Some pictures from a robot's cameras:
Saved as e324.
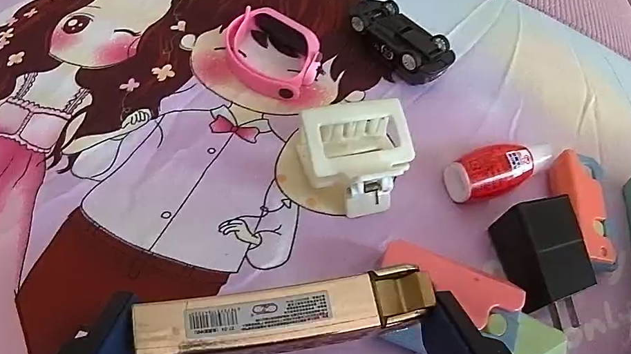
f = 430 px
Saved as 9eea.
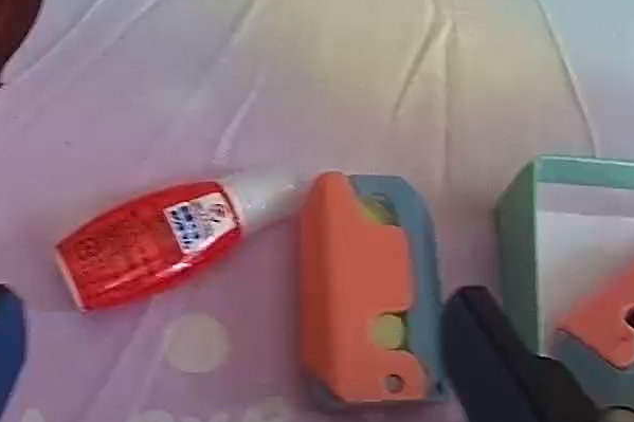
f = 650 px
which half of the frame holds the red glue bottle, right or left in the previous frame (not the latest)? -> Right.
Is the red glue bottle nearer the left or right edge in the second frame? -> Left.
